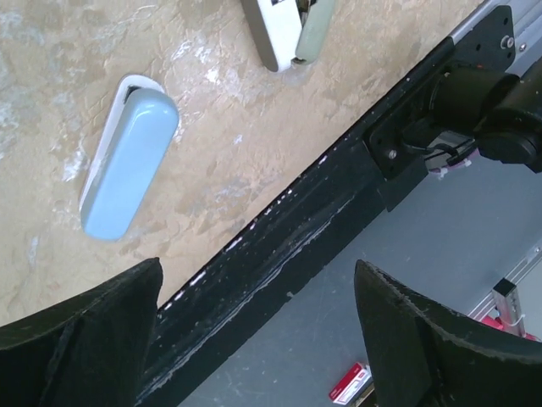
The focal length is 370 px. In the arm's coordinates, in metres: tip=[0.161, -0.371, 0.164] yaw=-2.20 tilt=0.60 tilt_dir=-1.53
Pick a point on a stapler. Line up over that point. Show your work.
Stapler: pixel (288, 21)
Where the gripper would land: (165, 153)
Offset right in the image ≈ 0.085 m
Offset up in the image ≈ 0.088 m
Image right, in the arm's axes = (cos(yaw), sin(yaw)) = (cos(-2.20), sin(-2.20)) = (-0.589, -0.808)
Image up, in the arm's axes = (-sin(yaw), cos(yaw)) = (0.808, -0.589)
Move = offset right × image right + offset up × image up = 0.085 × (-0.589, -0.808) + 0.088 × (0.808, -0.589) = (0.021, -0.121) m
Goal = tip + move = (0.161, -0.371) + (0.021, -0.121) = (0.182, -0.492) m
Distance to move = √(0.021² + (-0.121)²) = 0.123 m
Lined up already (within 0.02 m)? 0.123 ≥ 0.02, so no
